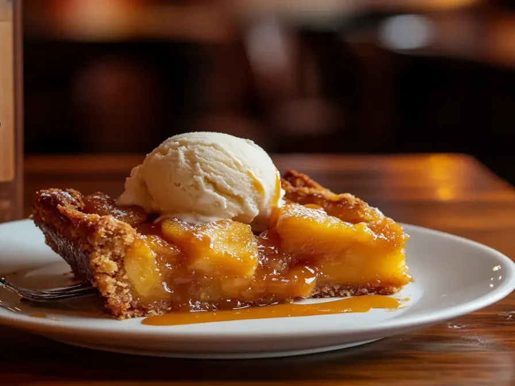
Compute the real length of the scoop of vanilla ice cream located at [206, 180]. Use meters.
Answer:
0.058 meters
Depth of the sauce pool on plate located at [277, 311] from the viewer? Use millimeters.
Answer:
461 millimeters
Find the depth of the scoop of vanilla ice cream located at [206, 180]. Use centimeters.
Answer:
48.8 centimeters
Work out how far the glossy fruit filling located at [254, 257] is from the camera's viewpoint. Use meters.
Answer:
0.472 meters
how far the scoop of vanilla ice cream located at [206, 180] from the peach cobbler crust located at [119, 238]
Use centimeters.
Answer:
5.0 centimeters
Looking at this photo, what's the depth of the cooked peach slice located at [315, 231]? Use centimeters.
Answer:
47.9 centimeters
